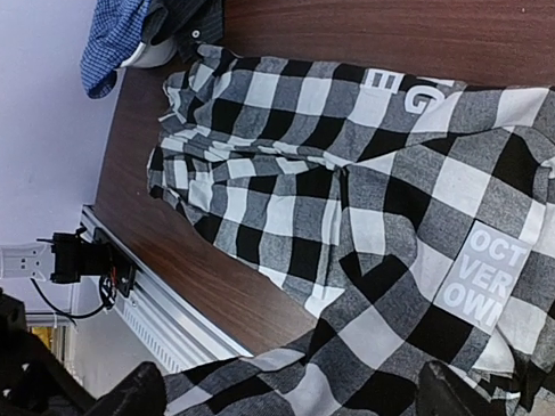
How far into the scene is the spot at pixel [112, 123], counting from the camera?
~0.765 metres

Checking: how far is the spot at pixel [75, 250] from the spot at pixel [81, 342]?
~0.333 metres

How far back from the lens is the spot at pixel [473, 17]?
~0.282 metres

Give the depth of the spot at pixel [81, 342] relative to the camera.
~0.809 metres

